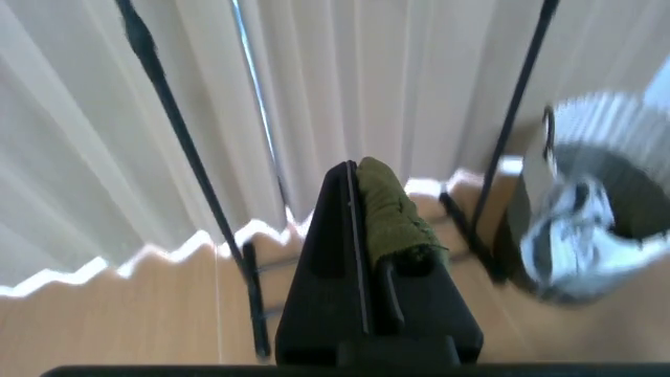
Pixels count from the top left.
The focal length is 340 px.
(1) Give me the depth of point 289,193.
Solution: roughly 110.1 cm
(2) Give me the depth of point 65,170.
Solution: roughly 88.8 cm
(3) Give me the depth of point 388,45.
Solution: roughly 83.3 cm
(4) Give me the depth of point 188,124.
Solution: roughly 86.3 cm
